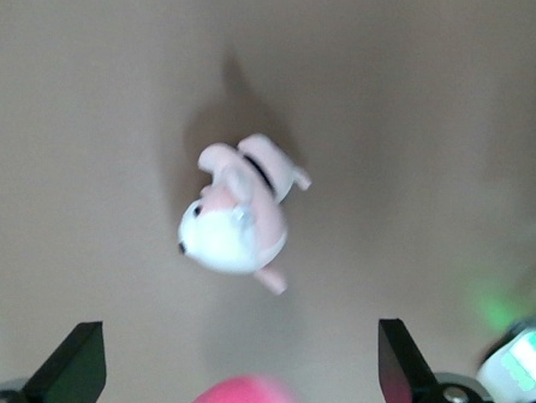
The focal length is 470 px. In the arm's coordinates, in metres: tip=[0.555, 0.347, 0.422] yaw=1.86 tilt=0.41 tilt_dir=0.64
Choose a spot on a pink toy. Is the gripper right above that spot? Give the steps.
Pink toy: pixel (233, 231)
Spot straight below the gripper: (203, 34)
Error right in the image ≈ 0.014 m
Error up in the image ≈ -0.161 m
Image right, in the arm's axes = (cos(yaw), sin(yaw)) = (cos(1.86), sin(1.86)) = (-0.285, 0.958)
Image up, in the arm's axes = (-sin(yaw), cos(yaw)) = (-0.958, -0.285)
Move = error right × image right + error up × image up = 0.014 × (-0.285, 0.958) + (-0.161) × (-0.958, -0.285) = (0.150, 0.059) m
Goal = tip + move = (0.555, 0.347) + (0.150, 0.059) = (0.705, 0.406) m
Distance to move = √(0.150² + 0.059²) = 0.161 m
Lined up (within 0.02 m)? 0.161 ≥ 0.02, so no
